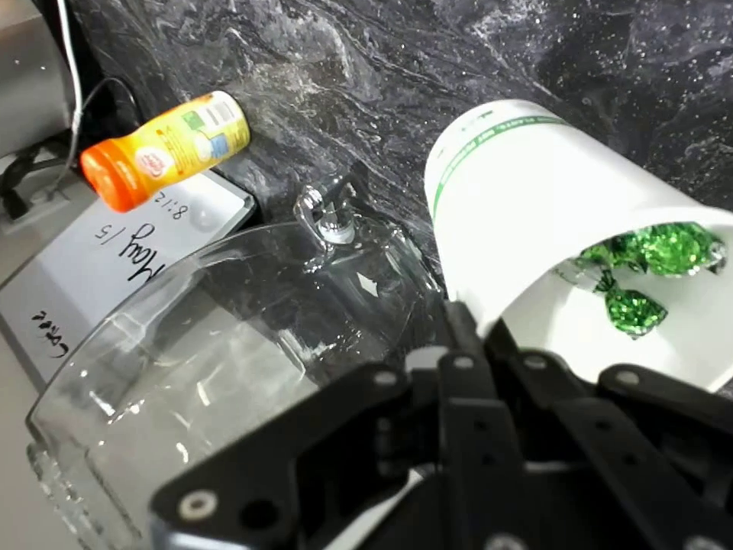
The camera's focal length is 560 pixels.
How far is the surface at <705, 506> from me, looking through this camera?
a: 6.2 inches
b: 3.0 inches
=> b
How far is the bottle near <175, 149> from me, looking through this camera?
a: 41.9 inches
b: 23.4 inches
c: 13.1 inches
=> b
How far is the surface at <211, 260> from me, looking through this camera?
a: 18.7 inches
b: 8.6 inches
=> a
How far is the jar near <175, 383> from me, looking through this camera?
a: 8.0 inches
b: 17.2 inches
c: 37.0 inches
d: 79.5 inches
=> b
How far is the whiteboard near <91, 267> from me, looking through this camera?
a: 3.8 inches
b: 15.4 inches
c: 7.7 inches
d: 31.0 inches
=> d
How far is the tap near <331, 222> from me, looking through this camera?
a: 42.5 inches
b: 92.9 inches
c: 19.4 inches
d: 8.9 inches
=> c
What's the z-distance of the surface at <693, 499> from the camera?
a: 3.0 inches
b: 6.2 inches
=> a
